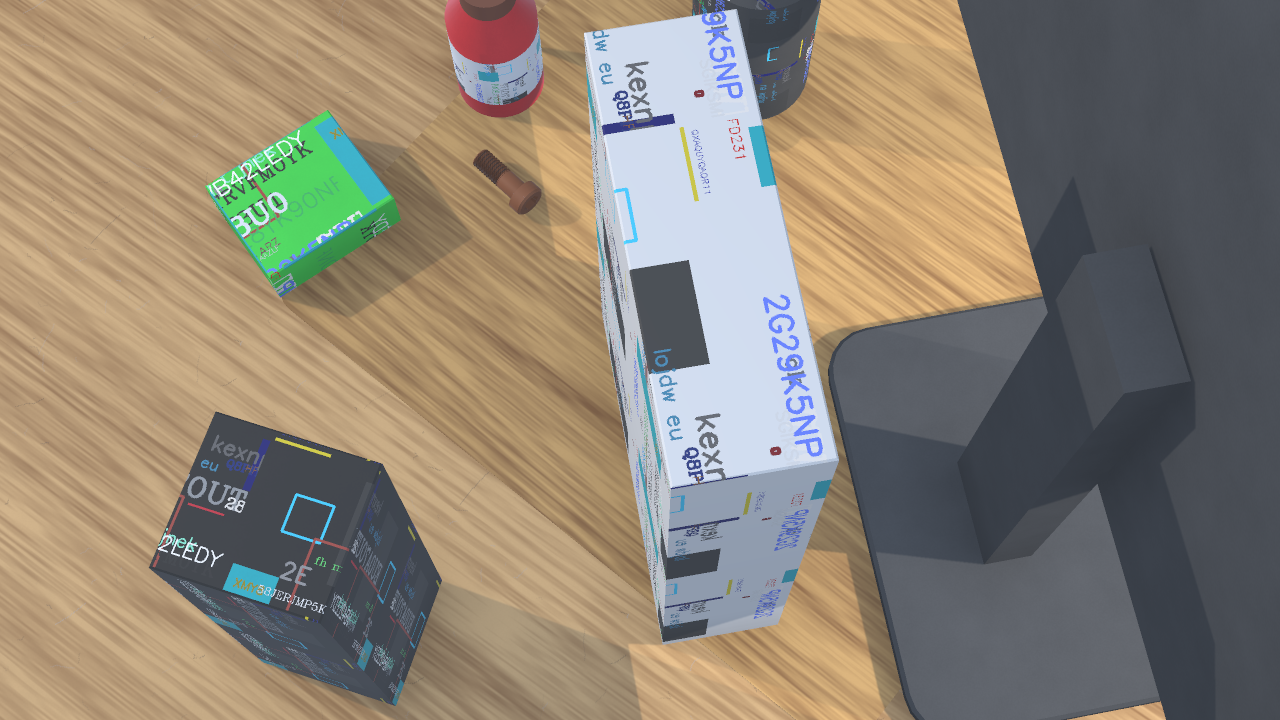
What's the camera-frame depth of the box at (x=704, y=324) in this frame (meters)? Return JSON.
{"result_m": 0.608}
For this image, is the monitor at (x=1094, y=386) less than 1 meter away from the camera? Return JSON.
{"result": true}
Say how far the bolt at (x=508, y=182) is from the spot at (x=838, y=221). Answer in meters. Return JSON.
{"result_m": 0.183}
